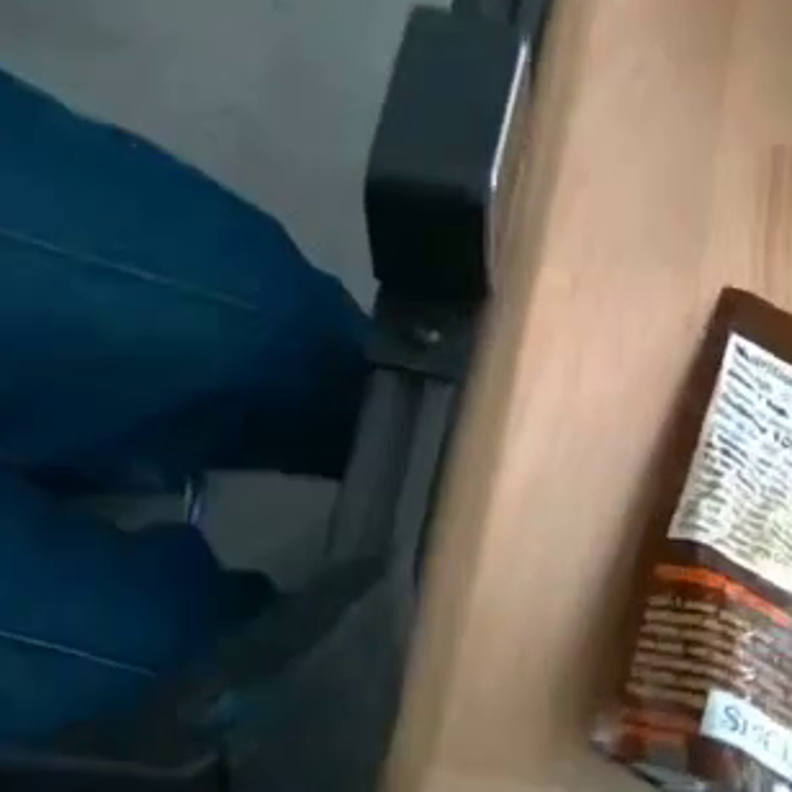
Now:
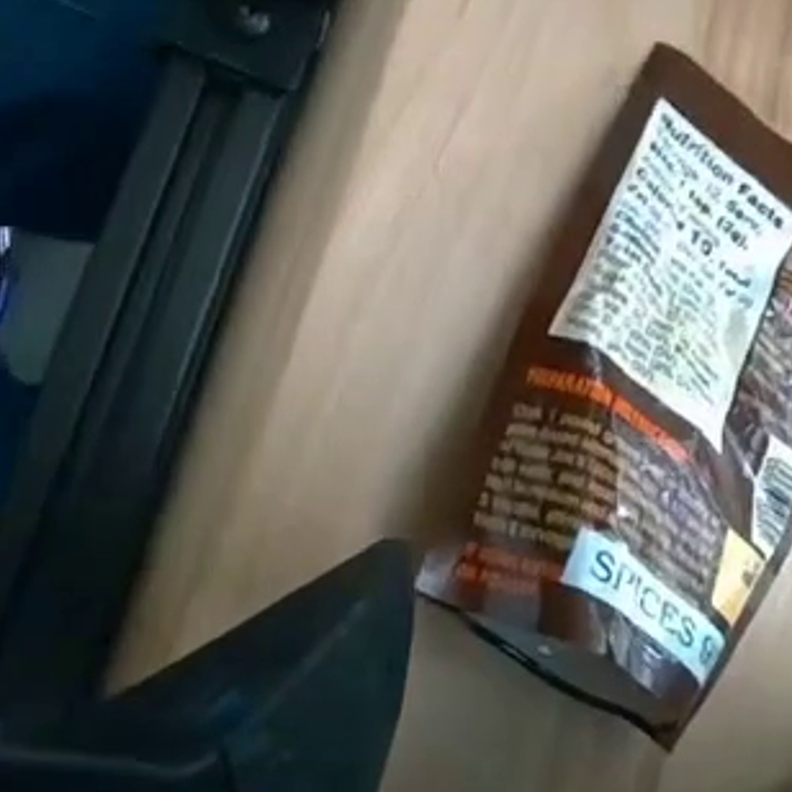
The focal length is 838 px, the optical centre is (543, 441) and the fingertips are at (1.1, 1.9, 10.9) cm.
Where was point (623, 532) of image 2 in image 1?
[743, 689]
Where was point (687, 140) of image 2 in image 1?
[759, 360]
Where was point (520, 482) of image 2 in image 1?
[659, 656]
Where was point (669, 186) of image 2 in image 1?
[749, 401]
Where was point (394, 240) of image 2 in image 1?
[541, 483]
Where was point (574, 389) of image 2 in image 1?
[692, 579]
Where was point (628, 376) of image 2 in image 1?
[734, 562]
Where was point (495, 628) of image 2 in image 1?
[654, 773]
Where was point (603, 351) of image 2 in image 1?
[711, 545]
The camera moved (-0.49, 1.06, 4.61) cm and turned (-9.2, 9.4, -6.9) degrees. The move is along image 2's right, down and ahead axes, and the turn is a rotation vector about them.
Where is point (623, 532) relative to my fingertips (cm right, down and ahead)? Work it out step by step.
Match in image 1: (743, 689)
Lens distortion: small
Without the rotation = (743, 689) rotated by (9.2, -9.4, 6.9) degrees = (576, 557)
Disparity in x = 576 - 623 = -47 px
Pixels from centre = 576 - 543 = 33 px
Depth = (focal length · move right - pixels from centre · move ahead) / disparity = (838 · (-0.49) - 33 · 4.61) / (-47) = (-410.62 - 152.13) / (-47) = -562.75 / (-47) = 12.0 cm
Right of the camera = (x - centre x) · depth / focal length = (623 - 543) · 12.0 / 838 = 1.1 cm
Down from the camera = (y - centre y) · depth / focal length = (532 - 441) · 12.0 / 838 = 1.3 cm
Offset = (right, down, depth) - fingertips = (1.1, 1.3, 12.0) - (1.1, 1.9, 10.9) = (0.0, -0.6, 1.1) cm
Between the fingers? maybe
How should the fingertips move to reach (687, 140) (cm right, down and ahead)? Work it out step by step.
Match in image 1: (759, 360)
Lens distortion: small
Without the rotation = (759, 360) rotated by (9.2, -9.4, 6.9) degrees = (637, 244)
Disparity in y = 244 - 140 = 104 px
Pixels from centre = 244 - 441 = -197 px
Depth = (focal length · move down - pixels from centre · move ahead) / disparity = (838 · 1.06 - (-197) · 4.61) / 104 = (888.28 - (-908.17)) / 104 = 1796.45 / 104 = 17.3 cm
Right of the camera = (x - centre x) · depth / focal length = (687 - 543) · 17.3 / 838 = 3.0 cm
Down from the camera = (y - centre y) · depth / focal length = (140 - 441) · 17.3 / 838 = -6.2 cm
Offset = (right, down, depth) - fingertips = (3.0, -6.2, 17.3) - (1.1, 1.9, 10.9) = (1.9, -8.1, 6.4) cm
Between the fingers? no
